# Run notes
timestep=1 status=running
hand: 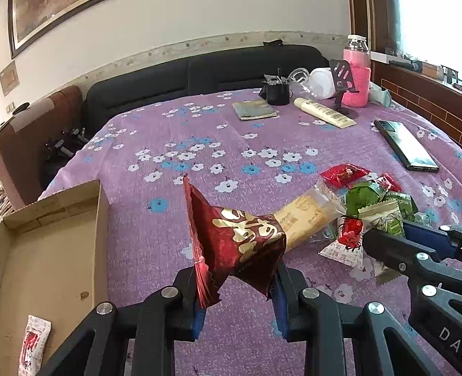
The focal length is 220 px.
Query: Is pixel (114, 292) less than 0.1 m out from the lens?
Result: no
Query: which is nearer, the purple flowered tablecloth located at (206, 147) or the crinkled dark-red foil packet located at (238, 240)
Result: the crinkled dark-red foil packet
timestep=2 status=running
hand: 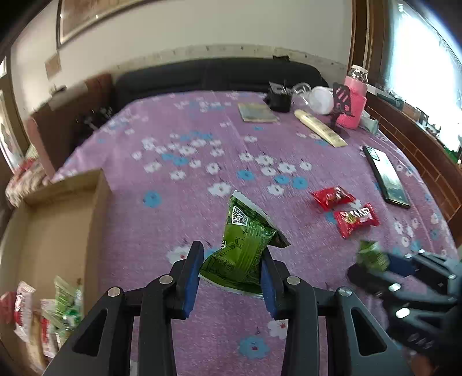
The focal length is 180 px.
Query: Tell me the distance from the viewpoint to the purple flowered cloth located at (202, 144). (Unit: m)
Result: 0.285 m
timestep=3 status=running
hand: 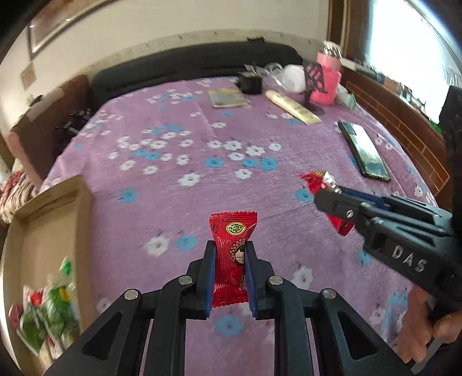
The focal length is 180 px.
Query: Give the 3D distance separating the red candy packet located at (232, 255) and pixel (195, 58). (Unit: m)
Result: 1.426 m
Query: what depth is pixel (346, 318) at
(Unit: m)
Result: 0.049 m
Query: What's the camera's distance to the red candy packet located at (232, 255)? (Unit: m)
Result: 0.110 m
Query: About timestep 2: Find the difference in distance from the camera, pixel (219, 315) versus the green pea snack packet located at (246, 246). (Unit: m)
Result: 0.022 m
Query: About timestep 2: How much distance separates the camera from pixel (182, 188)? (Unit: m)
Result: 0.220 m
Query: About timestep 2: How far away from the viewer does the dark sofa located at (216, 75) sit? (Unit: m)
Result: 1.108 m
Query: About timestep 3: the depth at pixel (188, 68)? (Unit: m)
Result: 1.041 m
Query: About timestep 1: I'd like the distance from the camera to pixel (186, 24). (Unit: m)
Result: 1.271 m
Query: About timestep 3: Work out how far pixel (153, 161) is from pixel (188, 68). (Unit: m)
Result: 1.232 m
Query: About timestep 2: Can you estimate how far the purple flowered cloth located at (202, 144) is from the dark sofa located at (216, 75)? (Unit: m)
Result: 1.183 m
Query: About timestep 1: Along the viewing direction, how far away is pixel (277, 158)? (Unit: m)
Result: 0.299 m
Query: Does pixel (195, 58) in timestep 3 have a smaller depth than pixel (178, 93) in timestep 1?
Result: yes
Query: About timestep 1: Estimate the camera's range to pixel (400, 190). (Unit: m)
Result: 0.206 m
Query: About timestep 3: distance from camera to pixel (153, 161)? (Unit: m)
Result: 0.247 m
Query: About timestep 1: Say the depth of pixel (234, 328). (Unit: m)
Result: 0.134 m
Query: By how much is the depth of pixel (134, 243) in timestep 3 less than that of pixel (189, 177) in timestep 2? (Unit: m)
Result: 0.062 m
